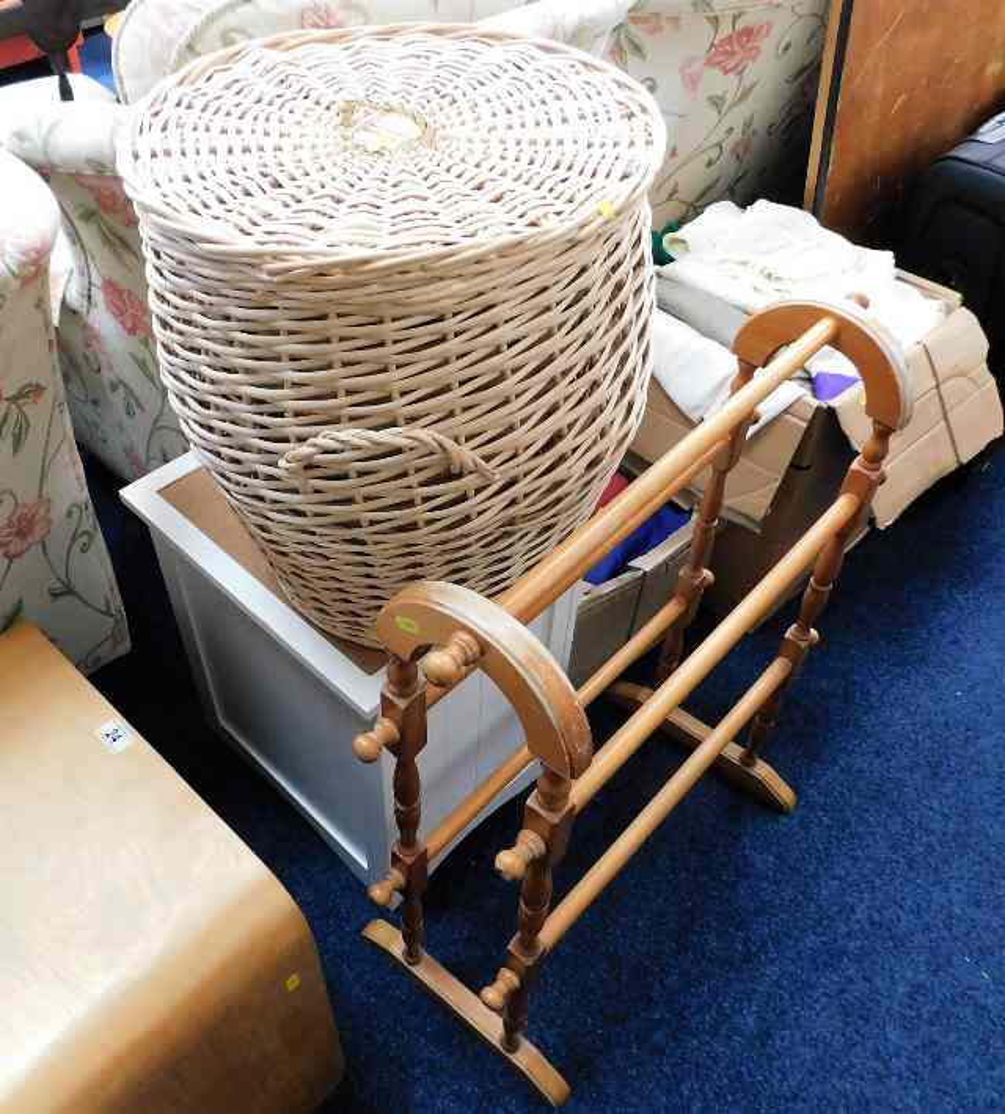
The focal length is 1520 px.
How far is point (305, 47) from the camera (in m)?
1.462
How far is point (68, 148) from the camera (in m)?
1.655
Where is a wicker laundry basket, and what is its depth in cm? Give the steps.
Position in the image: (402, 294)
Edges: (374, 30), (426, 577)
Apparent size = √((426 - 374)² + (577 - 30)²) = 549 px
True size ≈ 47.6 cm
Depth = focal length × true size / apparent size = 1520 × 47.6 / 549 = 131.8 cm
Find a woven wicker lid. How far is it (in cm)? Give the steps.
Position in the image: (388, 146)
Edges: (120, 156), (661, 132)
Apparent size = √((661 - 120)² + (156 - 132)²) = 542 px
True size ≈ 48.1 cm
Depth = focal length × true size / apparent size = 1520 × 48.1 / 542 = 134.9 cm
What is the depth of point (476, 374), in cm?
128.1
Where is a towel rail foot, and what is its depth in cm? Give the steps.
Position in the image: (471, 1012)
Edges: (369, 923), (567, 1097)
Apparent size = √((567 - 369)² + (1097 - 923)²) = 264 px
True size ≈ 29.4 cm
Depth = focal length × true size / apparent size = 1520 × 29.4 / 264 = 169.3 cm
